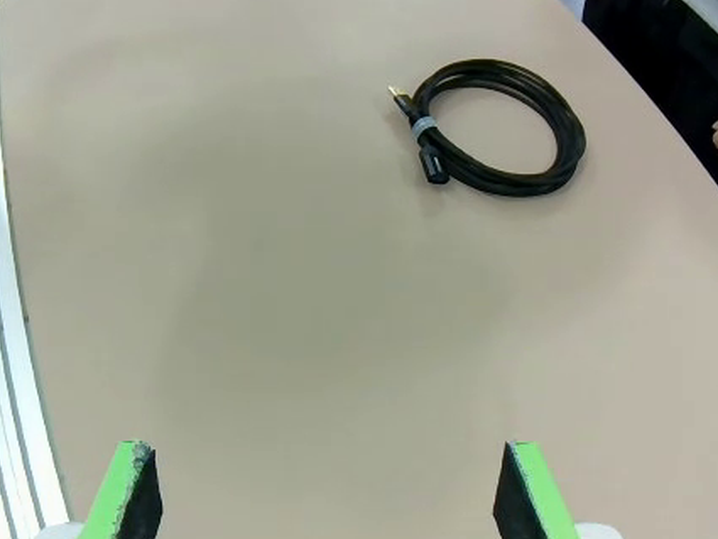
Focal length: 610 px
Give the depth of the spot at pixel (563,332) relative to the camera. In mm, please. A rough figure will do. Answer: 424
If I'm looking through this camera, how far away is the spot at pixel (495,127) (mm)? A rough figure will do. Answer: 516
At what distance from the camera does the spot at pixel (615,408) appear (mm)? A rough figure will do. Answer: 398
How far is the spot at pixel (71,502) to the spot at pixel (331,492) (mm)? A rough figure will do. Answer: 165
How far away does the spot at pixel (71,502) sit from the point where this was shot (mm)? A rough figure will do. Answer: 333
Give the 3D distance separating the spot at pixel (495,127) and the spot at pixel (563,332). In mm, please. A rough figure will do. Answer: 193
Depth of the spot at pixel (43,460) from the viewer (mm)? A rough figure will do. Answer: 470
How far apart are the spot at pixel (615,408) and the spot at pixel (43,460) in real space, point to point (mm)? A rough figure will do. Answer: 471
